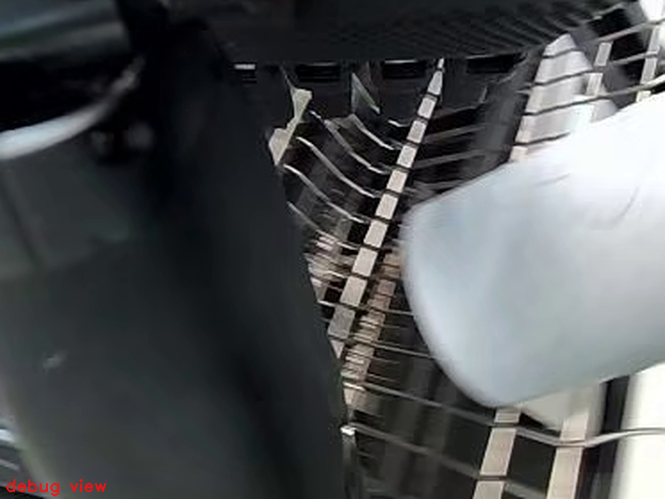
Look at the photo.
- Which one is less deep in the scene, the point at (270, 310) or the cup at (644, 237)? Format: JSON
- {"answer": "point at (270, 310)"}
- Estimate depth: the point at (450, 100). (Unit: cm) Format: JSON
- {"answer_cm": 10.9}
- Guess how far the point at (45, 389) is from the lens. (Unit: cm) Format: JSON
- {"answer_cm": 5.4}
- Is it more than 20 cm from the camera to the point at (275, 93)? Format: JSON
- {"answer": false}
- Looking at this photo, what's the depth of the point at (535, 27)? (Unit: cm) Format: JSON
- {"answer_cm": 6.4}
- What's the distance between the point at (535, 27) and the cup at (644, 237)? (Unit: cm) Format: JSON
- {"answer_cm": 8.2}
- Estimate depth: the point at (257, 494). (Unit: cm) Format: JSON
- {"answer_cm": 6.6}
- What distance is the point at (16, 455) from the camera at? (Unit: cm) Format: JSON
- {"answer_cm": 21.1}
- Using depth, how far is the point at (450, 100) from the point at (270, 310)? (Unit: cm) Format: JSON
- {"answer_cm": 6.7}
